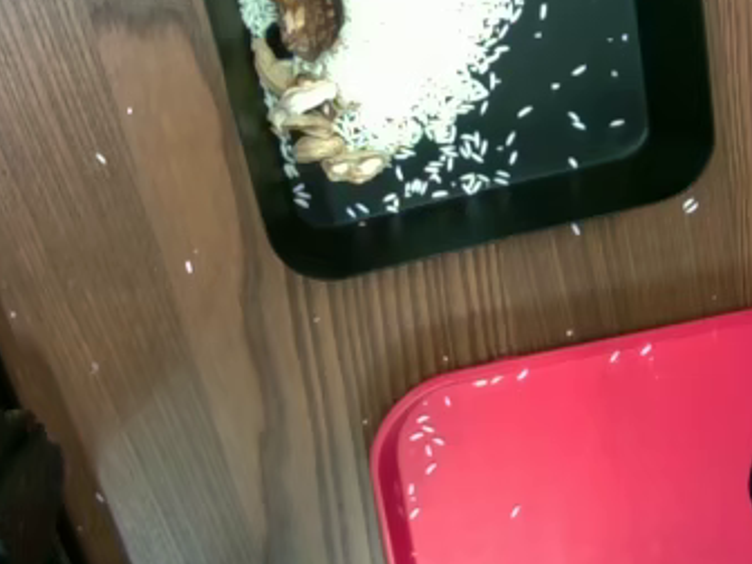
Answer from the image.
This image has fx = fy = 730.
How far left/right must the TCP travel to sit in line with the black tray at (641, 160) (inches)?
right by 4.3 inches
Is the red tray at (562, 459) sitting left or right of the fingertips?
right
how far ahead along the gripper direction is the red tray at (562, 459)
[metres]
approximately 0.209 metres
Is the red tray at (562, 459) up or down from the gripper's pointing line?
down
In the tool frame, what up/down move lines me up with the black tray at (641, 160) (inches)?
down by 2.5 inches
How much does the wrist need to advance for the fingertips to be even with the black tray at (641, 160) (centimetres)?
approximately 24.1 centimetres
